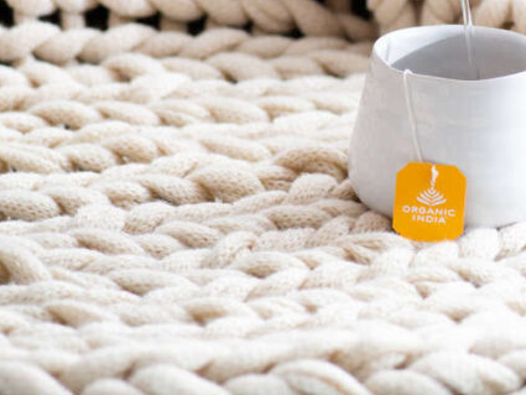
How far back from the lens is the white ceramic teacup at (459, 120)?
A: 268 cm B: 81 cm C: 44 cm D: 147 cm
Answer: B
How far back from the lens is the tea bag string at (412, 118)?
A: 243 cm B: 81 cm C: 140 cm D: 47 cm
Answer: B
How far back from the lens is the yellow tea bag tag at (430, 202)?
A: 81 cm B: 55 cm C: 37 cm D: 119 cm
Answer: A
How far back from the lens is the spot at pixel (68, 78)?
A: 93 cm B: 147 cm
Answer: A
How far back from the lens is the spot at pixel (298, 260)?
A: 144 cm B: 79 cm C: 24 cm D: 44 cm
Answer: B
